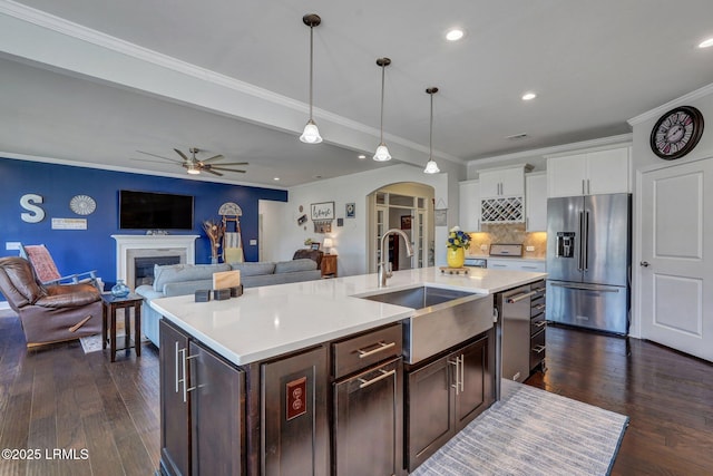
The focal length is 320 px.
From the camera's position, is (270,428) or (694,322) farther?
(694,322)

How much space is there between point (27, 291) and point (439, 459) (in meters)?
4.59

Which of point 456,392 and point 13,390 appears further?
point 13,390

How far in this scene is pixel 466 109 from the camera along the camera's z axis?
12.1 ft

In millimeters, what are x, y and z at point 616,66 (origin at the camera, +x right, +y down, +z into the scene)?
(2234, -1474, 2740)

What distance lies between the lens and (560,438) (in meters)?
2.00

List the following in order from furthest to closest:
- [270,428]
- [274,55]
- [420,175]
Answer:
[420,175] → [274,55] → [270,428]

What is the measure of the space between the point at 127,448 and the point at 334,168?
5592mm

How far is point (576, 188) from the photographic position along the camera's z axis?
4.38 metres

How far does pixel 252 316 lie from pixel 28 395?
2.54 m

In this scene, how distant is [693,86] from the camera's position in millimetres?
3113

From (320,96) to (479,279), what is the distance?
93.8 inches

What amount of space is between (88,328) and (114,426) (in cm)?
238

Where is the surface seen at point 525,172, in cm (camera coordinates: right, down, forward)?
(273, -106, 516)

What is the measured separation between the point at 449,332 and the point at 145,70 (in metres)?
2.93

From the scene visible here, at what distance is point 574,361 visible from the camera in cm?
321

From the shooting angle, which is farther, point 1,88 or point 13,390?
point 1,88

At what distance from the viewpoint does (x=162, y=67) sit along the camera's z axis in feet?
8.44

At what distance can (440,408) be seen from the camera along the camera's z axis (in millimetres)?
1776

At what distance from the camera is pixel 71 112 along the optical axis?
372 centimetres

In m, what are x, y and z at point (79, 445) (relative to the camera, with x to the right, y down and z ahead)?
(-1.69, 1.26, 1.94)

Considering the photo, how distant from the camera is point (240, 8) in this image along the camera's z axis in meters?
2.03

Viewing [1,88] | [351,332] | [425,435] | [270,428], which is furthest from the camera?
[1,88]
